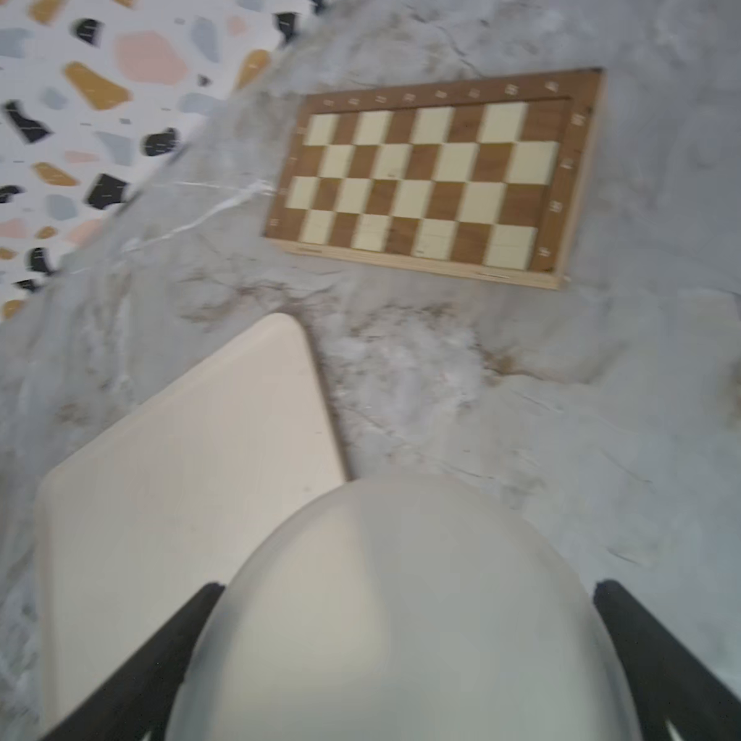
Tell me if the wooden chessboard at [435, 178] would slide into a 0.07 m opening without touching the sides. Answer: No
